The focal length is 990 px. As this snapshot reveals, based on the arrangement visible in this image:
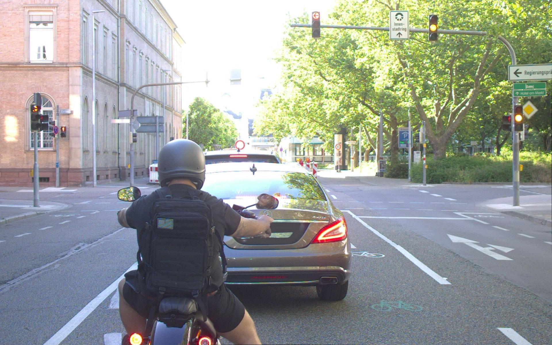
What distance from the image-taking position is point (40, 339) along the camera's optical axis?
8374 mm

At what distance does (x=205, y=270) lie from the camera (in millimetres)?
4944

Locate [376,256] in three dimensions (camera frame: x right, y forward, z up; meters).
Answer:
(1.56, 14.97, -1.32)

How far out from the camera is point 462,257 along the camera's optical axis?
15036 mm

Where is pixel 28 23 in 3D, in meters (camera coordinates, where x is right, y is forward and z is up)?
(-12.05, 48.30, 7.09)

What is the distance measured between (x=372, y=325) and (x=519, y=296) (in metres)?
2.61

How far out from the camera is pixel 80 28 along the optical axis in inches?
1900

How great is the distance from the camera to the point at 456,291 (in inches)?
443

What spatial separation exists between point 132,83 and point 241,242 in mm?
56260

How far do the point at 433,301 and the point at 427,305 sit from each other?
162 millimetres

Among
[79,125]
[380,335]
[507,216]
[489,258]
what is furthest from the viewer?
[79,125]

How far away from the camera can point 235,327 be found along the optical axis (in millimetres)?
5281

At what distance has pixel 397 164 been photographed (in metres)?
71.7

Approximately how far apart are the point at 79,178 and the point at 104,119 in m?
3.16

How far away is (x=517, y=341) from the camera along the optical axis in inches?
325

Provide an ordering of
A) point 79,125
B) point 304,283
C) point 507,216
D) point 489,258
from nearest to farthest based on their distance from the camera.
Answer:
1. point 304,283
2. point 489,258
3. point 507,216
4. point 79,125

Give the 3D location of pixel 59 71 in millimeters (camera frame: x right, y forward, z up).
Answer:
(-10507, 48328, 4744)

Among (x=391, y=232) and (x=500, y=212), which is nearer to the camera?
(x=391, y=232)

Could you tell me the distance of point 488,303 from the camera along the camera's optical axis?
10407mm

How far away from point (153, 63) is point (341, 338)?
63764 millimetres

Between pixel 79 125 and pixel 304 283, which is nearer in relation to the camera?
pixel 304 283

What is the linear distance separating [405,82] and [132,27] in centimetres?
1728

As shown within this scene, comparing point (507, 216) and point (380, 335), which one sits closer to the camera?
point (380, 335)
